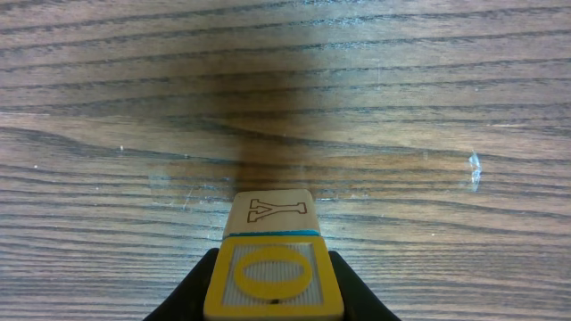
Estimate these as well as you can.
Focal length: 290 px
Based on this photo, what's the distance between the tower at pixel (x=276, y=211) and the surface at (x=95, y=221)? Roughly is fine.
Roughly 8 cm.
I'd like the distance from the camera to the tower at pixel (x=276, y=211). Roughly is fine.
Approximately 10 cm.
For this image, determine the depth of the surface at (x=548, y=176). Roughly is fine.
Looks like 12 cm.
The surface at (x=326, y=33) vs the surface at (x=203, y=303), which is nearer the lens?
Closer: the surface at (x=203, y=303)
